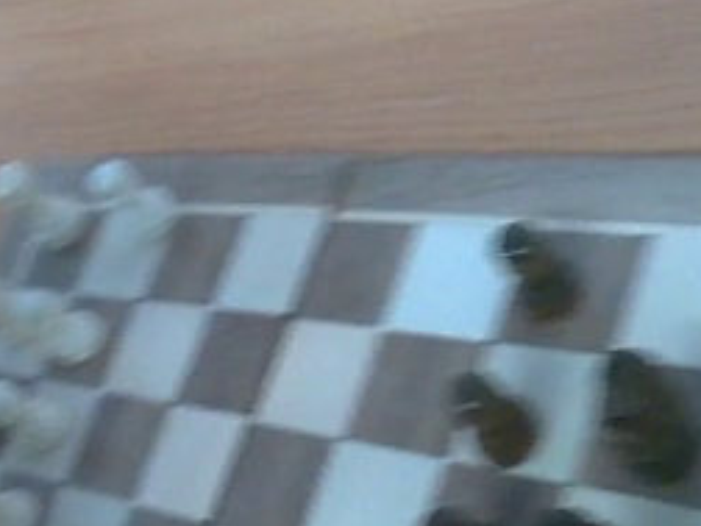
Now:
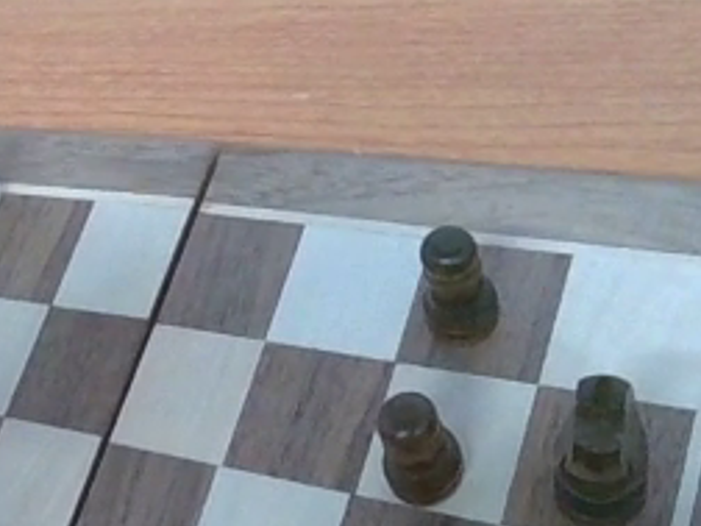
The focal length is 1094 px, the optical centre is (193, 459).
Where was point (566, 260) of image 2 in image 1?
[649, 239]
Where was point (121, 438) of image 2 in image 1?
[260, 417]
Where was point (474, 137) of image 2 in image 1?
[594, 126]
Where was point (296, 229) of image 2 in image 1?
[416, 227]
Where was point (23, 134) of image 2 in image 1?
[198, 159]
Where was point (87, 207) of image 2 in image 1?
[245, 220]
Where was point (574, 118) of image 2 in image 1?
[689, 99]
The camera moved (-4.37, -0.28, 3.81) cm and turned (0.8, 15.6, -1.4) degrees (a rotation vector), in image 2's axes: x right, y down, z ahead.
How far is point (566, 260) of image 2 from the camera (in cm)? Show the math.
Match in image 1: (649, 239)
Lens distortion: small
With the camera's turn undone = (649, 239) rotated by (-0.8, -15.6, 1.4) degrees = (332, 277)
Parallax in x = 332 - 566 = -234 px
Pixels from centre = 332 - 193 = 139 px
Depth = (focal length × move right - pixels from centre × move ahead) / parallax = (1094 × (-4.37) - 139 × 3.81) / (-234) = (-4780.78 - 529.59) / (-234) = -5310.37 / (-234) = 22.7 cm
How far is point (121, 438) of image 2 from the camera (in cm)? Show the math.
Match in image 1: (260, 417)
Lens distortion: small
With the camera's turn undone = (260, 417) rotated by (-0.8, -15.6, 1.4) degrees = (-41, 430)
Parallax in x = -41 - 121 = -162 px
Pixels from centre = -41 - 193 = -234 px
Depth = (focal length × move right - pixels from centre × move ahead) / parallax = (1094 × (-4.37) - (-234) × 3.81) / (-162) = (-4780.78 - (-891.54)) / (-162) = -3889.24 / (-162) = 24.0 cm
